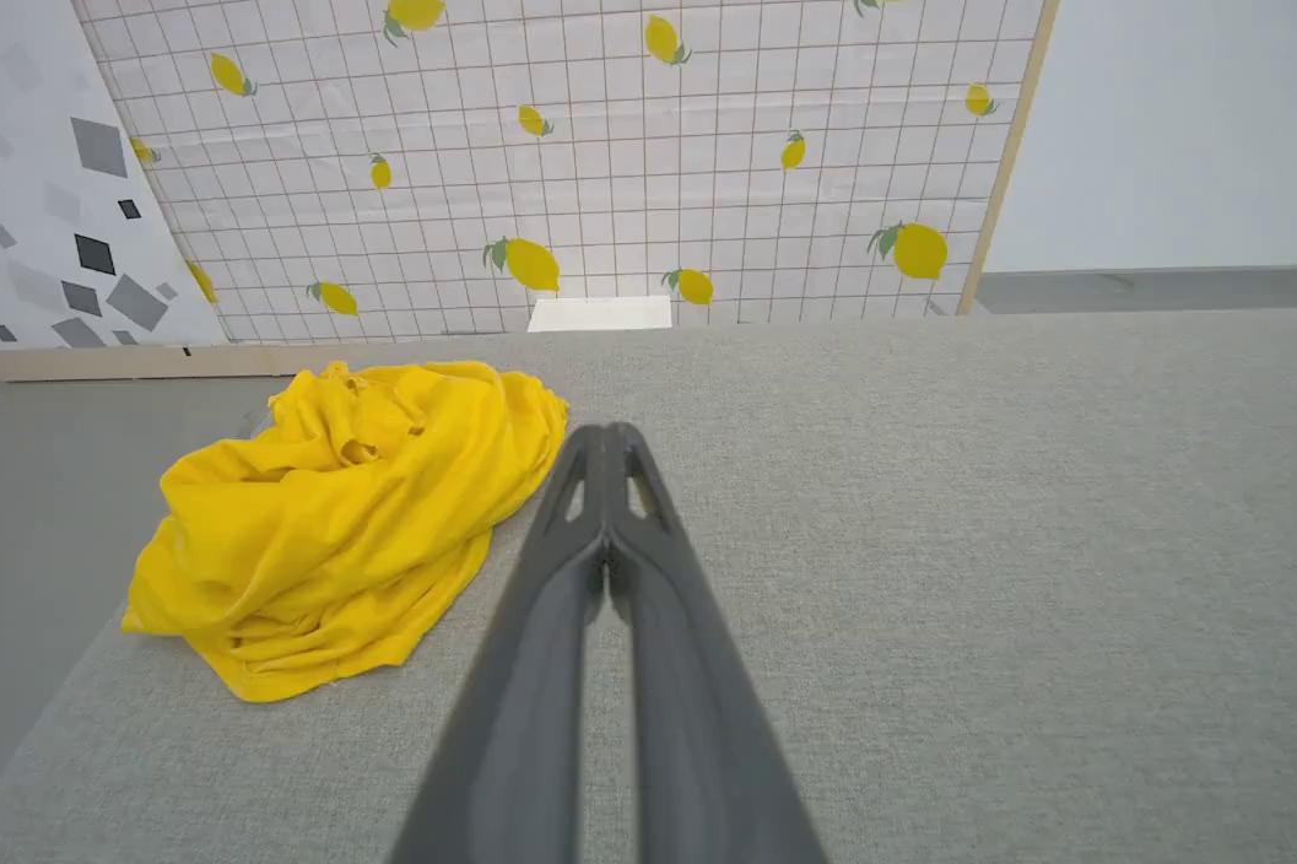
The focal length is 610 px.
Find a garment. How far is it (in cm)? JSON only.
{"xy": [314, 555], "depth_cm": 23.4}
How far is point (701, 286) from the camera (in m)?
0.974
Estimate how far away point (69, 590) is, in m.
0.803
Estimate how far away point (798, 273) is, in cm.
94.8
